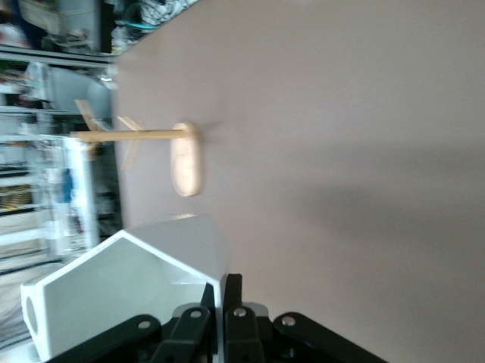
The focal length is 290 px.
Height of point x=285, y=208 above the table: 0.0 centimetres
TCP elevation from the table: 32.4 centimetres
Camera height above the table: 40.5 centimetres
